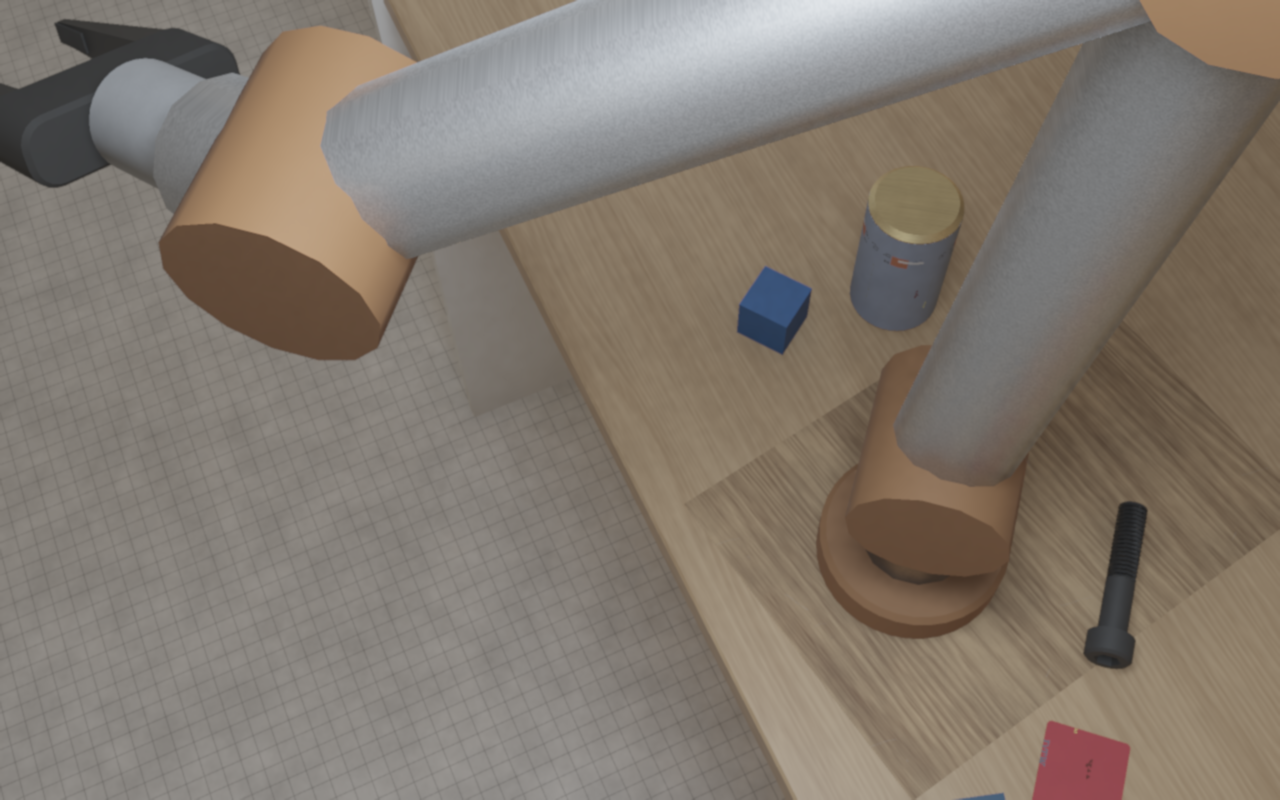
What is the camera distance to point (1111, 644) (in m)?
0.926

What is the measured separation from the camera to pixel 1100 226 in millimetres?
584

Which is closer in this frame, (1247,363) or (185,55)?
(185,55)

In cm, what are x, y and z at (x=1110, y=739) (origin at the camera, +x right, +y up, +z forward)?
(30.4, -21.9, 92.7)

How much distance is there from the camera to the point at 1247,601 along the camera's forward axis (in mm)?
971

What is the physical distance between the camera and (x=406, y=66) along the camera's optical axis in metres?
0.602

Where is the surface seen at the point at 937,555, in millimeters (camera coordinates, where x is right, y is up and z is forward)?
(178, -93, 858)

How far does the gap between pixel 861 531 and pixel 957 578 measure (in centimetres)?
12.1

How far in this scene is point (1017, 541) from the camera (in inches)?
39.15

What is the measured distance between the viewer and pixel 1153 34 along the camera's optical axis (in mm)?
500

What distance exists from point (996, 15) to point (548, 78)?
16.2 centimetres

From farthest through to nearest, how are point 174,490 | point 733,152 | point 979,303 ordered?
1. point 174,490
2. point 979,303
3. point 733,152

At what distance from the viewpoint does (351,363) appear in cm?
200.8

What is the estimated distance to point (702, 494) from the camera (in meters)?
1.015

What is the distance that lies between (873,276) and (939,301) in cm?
8.8

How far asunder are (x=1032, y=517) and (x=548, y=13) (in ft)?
1.952

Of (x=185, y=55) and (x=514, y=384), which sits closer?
(x=185, y=55)

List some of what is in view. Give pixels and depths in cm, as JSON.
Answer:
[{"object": "block", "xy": [773, 310], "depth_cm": 104.2}]
